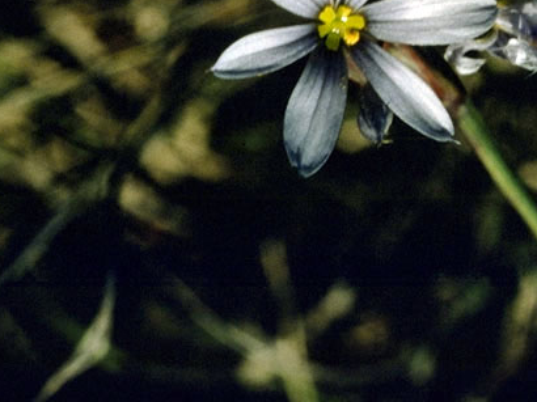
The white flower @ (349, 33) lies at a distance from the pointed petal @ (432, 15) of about 0.006m.
